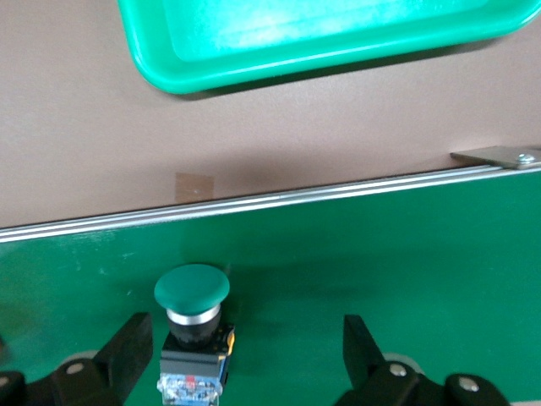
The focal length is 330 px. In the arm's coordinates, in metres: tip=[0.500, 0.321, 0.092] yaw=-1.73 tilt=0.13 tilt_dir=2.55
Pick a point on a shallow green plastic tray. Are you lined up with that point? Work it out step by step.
Shallow green plastic tray: at (190, 46)
Going straight down, the gripper lands at: (256, 295)
Gap right in the image: about -0.047 m
Gap up in the image: about 0.150 m
Image right, in the arm's axes = (cos(yaw), sin(yaw)) = (cos(-1.73), sin(-1.73)) = (-0.159, -0.987)
Image up, in the arm's axes = (-sin(yaw), cos(yaw)) = (0.987, -0.159)
Move = gap right * image right + gap up * image up = -0.047 * (-0.159, -0.987) + 0.150 * (0.987, -0.159) = (0.156, 0.023) m
New position = tip + move = (0.500, 0.321) + (0.156, 0.023) = (0.656, 0.344) m
Length of the move = sqrt(0.156^2 + 0.023^2) = 0.158 m
Lined up (within 0.02 m)? 0.158 >= 0.02, so no
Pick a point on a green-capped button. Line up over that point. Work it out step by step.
Green-capped button: at (194, 288)
Going straight down, the gripper lands at: (256, 295)
Gap right in the image: about -0.031 m
Gap up in the image: about 0.013 m
Image right, in the arm's axes = (cos(yaw), sin(yaw)) = (cos(-1.73), sin(-1.73)) = (-0.159, -0.987)
Image up, in the arm's axes = (-sin(yaw), cos(yaw)) = (0.987, -0.159)
Move = gap right * image right + gap up * image up = -0.031 * (-0.159, -0.987) + 0.013 * (0.987, -0.159) = (0.018, 0.029) m
New position = tip + move = (0.500, 0.321) + (0.018, 0.029) = (0.518, 0.350) m
Length of the move = sqrt(0.018^2 + 0.029^2) = 0.034 m
Already lined up (within 0.02 m)? 0.034 >= 0.02, so no
